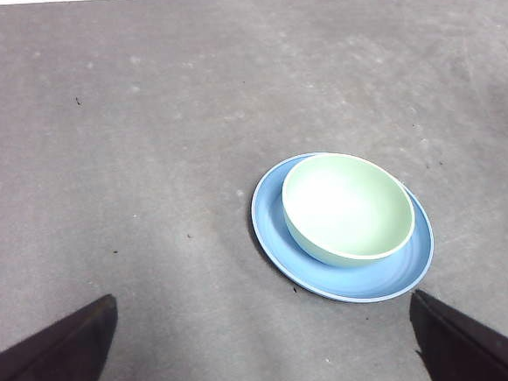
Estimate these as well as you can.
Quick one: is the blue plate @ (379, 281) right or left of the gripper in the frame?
Right.

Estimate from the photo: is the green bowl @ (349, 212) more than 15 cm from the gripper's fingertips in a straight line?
Yes.

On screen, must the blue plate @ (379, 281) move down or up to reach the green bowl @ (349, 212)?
Up.

